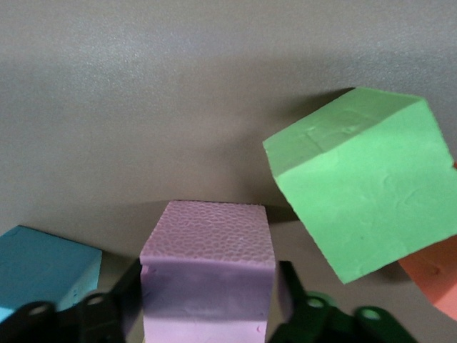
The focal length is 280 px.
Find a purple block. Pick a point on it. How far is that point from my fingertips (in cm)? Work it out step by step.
Where the fingertips would meet: pixel (213, 279), depth ≈ 16.4 cm
Purple block: pixel (207, 257), depth ≈ 12.0 cm
Forward = object depth - fingertip depth = 12.0 - 16.4 = -4.4 cm
Right of the fingertips ≈ 0.0 cm
Down from the fingertips ≈ -2.6 cm
Total distance = sqrt(forward^2 + right^2 + down^2) = sqrt((-4.4)^2 + 0.0^2 + (-2.6)^2) = 5.1 cm
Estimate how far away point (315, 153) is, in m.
0.105
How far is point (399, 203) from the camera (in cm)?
10.7
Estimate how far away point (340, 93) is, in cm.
15.0
